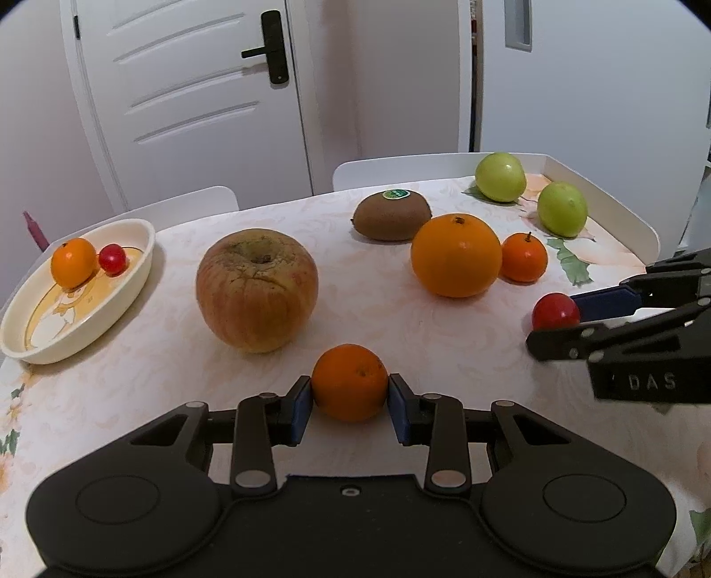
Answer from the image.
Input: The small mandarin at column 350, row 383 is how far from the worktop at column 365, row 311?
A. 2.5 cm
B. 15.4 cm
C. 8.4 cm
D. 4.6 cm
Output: C.
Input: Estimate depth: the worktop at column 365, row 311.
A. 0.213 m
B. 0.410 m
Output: A.
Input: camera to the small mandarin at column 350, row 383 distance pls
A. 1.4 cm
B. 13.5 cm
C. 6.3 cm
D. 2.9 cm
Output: B.
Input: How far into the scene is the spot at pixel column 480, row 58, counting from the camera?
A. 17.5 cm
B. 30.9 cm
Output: B.
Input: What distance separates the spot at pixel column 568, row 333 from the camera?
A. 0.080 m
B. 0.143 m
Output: B.
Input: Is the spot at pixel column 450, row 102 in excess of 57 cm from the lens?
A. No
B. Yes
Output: A.
